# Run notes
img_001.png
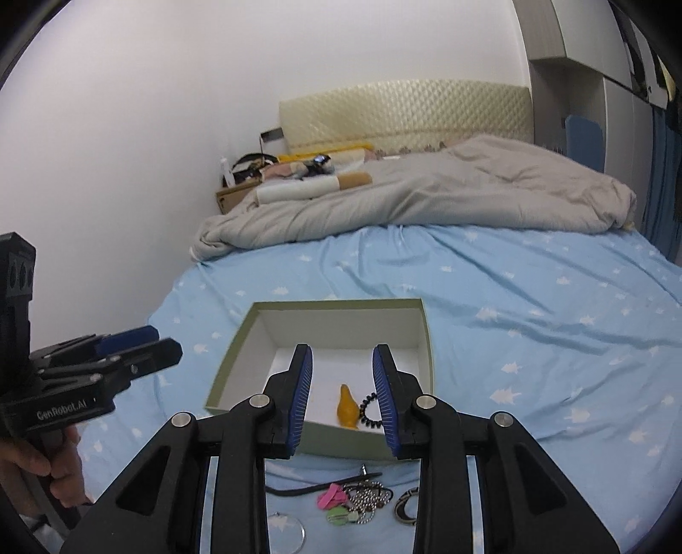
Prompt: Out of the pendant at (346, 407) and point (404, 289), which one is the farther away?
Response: point (404, 289)

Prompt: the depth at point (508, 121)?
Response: 122.9 cm

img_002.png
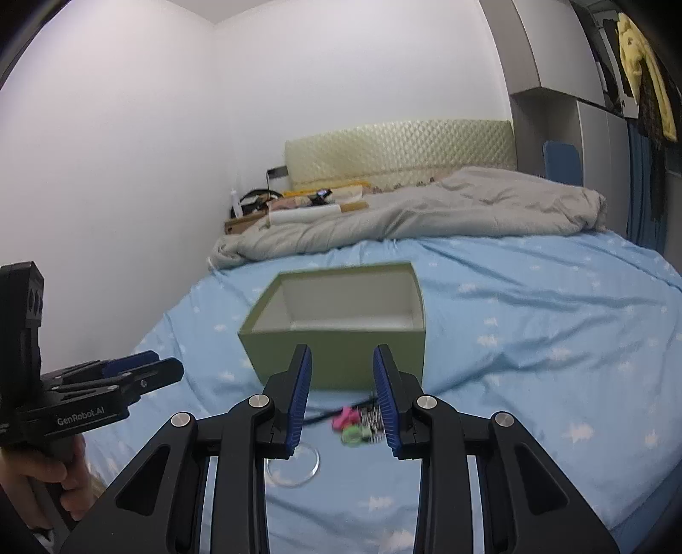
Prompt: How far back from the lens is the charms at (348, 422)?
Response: 28.9 cm

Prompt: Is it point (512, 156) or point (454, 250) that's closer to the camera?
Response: point (454, 250)

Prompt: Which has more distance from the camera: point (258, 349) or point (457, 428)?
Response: point (258, 349)

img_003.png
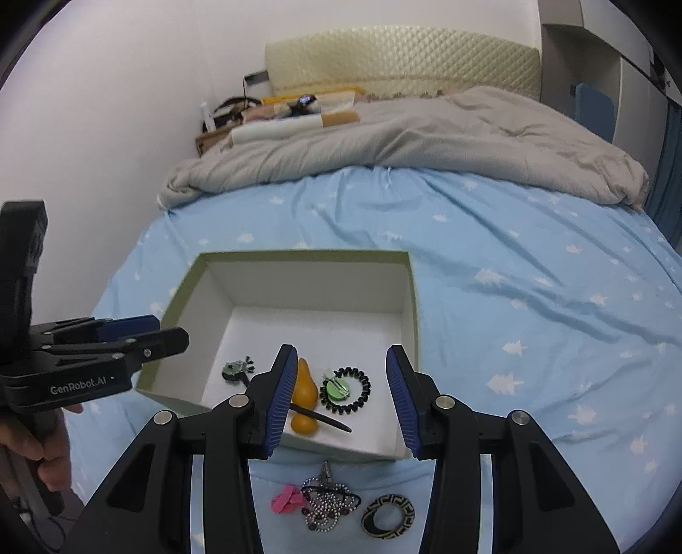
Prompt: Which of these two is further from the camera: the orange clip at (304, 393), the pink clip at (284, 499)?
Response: the orange clip

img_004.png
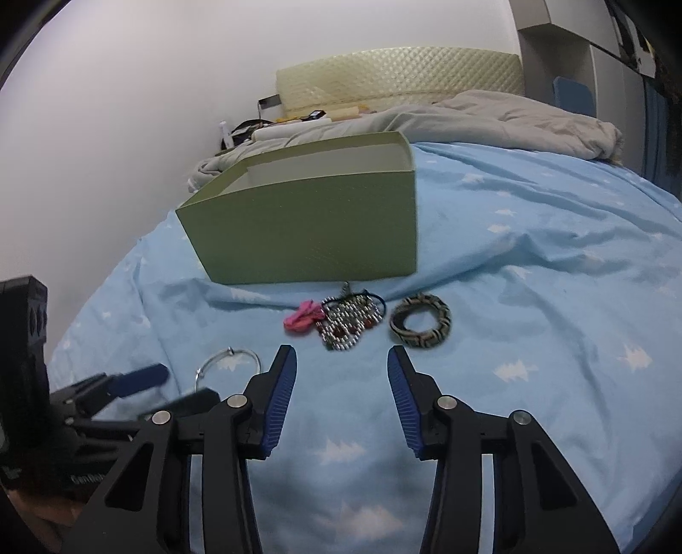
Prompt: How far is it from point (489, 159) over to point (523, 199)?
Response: 22.8 cm

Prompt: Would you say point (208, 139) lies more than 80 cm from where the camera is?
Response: yes

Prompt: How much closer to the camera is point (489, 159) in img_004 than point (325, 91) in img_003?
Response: 75.1 cm

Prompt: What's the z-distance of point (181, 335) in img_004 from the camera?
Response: 24.5 cm

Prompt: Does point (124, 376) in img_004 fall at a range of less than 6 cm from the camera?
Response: no

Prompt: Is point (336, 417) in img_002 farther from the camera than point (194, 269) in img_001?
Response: no

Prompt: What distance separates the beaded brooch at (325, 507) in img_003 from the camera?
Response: 18.0 cm

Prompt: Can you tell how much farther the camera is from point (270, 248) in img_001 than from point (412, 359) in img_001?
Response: 38.2 cm

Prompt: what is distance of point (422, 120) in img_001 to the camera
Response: 139.1 cm

